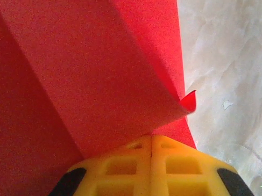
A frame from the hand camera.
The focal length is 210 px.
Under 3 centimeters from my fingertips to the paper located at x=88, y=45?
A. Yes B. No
B. No
